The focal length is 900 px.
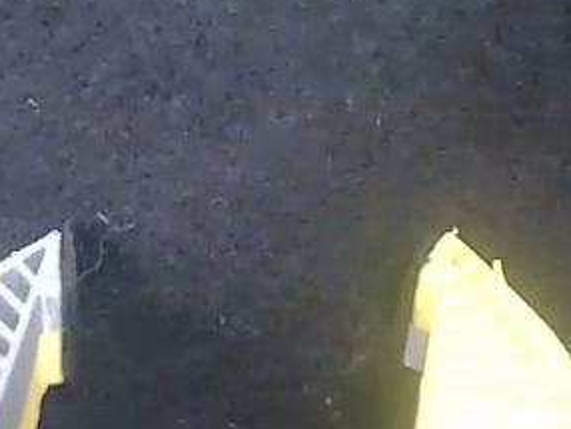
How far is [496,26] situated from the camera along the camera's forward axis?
0.13 metres

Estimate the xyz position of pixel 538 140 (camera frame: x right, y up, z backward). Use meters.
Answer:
(0.036, 0.011, -0.135)

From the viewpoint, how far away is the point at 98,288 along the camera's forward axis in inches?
4.99

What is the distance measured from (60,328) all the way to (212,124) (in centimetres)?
3.6

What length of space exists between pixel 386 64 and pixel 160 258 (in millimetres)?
42

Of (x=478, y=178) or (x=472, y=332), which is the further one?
(x=478, y=178)

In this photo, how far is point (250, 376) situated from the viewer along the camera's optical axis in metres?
0.13

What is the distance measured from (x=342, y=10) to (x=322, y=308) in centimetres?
4.3

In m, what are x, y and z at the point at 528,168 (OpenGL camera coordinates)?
(0.035, 0.007, -0.136)

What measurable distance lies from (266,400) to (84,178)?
42mm

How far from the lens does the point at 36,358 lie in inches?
3.98

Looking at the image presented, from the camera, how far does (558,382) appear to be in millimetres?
100

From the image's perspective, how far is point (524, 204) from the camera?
0.14 m

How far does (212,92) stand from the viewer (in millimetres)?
124

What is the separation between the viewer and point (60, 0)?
0.12m

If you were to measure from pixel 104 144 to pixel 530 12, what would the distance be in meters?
0.06

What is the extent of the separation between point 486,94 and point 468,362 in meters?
0.04

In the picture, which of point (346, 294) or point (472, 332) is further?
point (346, 294)

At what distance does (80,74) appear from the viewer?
120 millimetres

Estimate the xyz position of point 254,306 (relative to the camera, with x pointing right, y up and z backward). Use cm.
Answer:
(-0.5, -1.3, -13.2)
